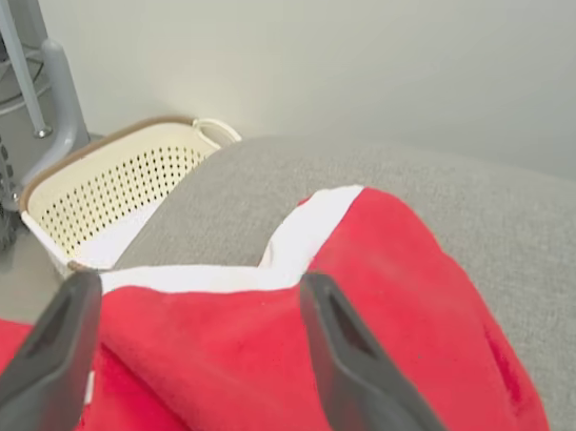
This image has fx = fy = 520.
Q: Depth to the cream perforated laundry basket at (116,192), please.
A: about 72.3 cm
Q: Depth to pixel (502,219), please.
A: about 34.1 cm
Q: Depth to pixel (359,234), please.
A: about 26.0 cm
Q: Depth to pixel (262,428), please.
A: about 14.1 cm
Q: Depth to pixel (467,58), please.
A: about 61.9 cm
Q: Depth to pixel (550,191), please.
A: about 37.0 cm
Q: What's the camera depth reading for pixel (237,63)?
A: about 71.0 cm
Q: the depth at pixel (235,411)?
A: about 14.3 cm
